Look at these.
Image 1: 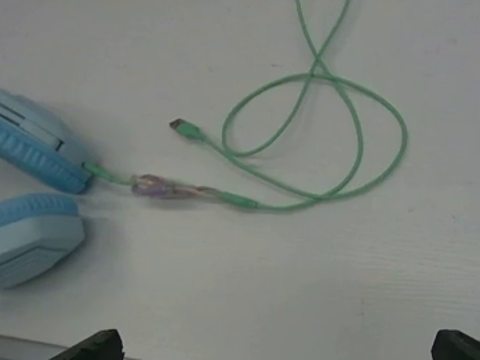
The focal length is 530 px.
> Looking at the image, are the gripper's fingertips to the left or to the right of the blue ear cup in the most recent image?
right
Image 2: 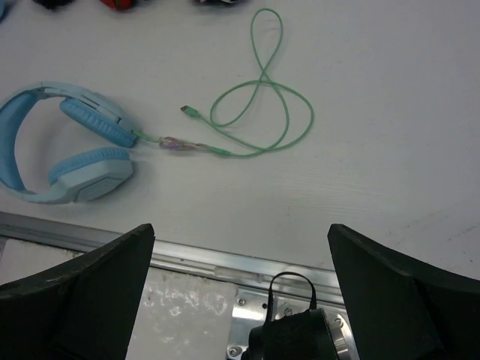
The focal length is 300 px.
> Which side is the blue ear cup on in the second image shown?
left
